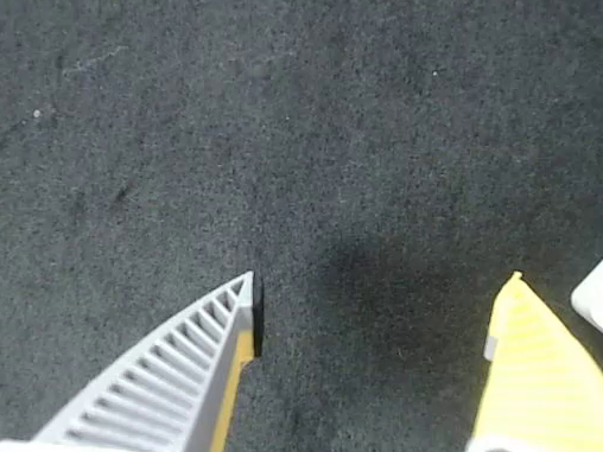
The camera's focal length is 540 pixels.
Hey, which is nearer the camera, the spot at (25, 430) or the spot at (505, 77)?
The spot at (505, 77)
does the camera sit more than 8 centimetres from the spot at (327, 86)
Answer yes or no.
Yes
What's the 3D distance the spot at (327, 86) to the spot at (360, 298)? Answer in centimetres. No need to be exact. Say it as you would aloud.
Six centimetres
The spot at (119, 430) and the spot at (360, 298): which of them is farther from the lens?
The spot at (360, 298)
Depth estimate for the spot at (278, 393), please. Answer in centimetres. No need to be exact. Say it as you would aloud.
Fourteen centimetres
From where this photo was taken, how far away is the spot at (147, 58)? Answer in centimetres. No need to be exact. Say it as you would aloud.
Fifteen centimetres
